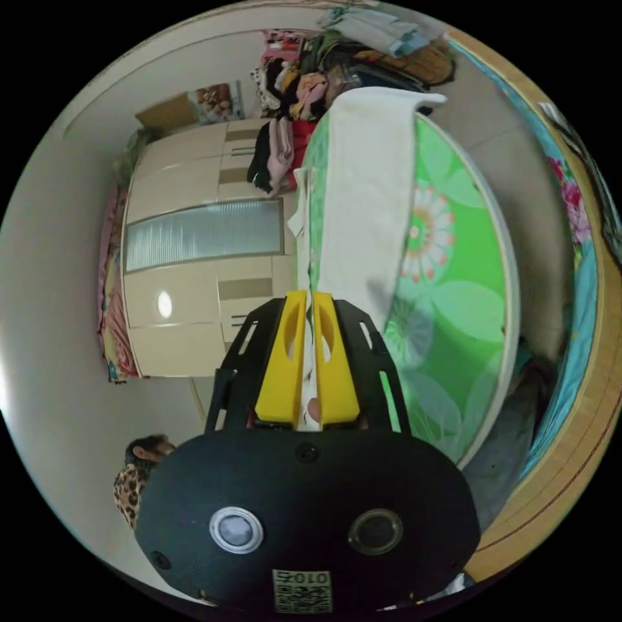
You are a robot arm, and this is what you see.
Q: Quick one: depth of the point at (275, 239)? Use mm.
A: 1302 mm
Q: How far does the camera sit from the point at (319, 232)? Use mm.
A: 451 mm
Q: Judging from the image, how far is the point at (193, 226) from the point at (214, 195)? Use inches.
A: 11.5 in
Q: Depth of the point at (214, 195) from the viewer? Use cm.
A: 111.6 cm
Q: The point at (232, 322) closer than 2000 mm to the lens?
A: Yes
